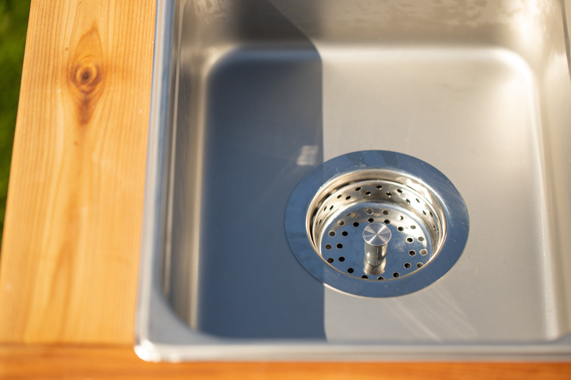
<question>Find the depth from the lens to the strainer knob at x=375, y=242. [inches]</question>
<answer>20.9 inches</answer>
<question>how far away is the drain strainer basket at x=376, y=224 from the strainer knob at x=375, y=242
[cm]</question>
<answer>1.5 centimeters</answer>
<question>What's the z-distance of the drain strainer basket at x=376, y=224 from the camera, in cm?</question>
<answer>54.0 centimeters</answer>
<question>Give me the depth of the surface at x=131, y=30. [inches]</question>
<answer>19.8 inches</answer>
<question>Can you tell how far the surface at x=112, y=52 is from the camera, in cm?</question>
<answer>49.8 centimeters</answer>
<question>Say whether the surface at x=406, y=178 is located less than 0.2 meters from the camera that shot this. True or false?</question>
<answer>False</answer>
